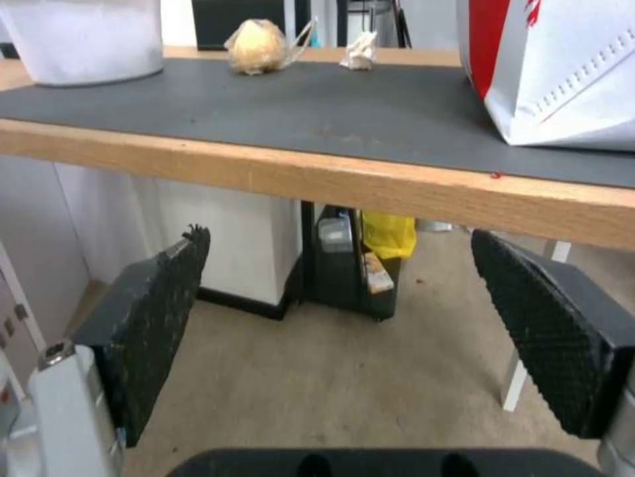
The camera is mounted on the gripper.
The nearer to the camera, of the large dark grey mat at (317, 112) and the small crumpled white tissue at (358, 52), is the large dark grey mat.
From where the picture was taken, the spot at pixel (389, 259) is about 141 centimeters away.
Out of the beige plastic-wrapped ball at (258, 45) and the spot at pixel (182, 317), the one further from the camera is the beige plastic-wrapped ball at (258, 45).
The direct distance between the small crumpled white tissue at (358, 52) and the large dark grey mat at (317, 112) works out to 23 centimeters.
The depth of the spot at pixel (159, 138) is 30 centimeters.
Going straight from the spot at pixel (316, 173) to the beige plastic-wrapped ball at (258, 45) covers 33 centimeters.
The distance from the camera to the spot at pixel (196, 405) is 104 centimeters.
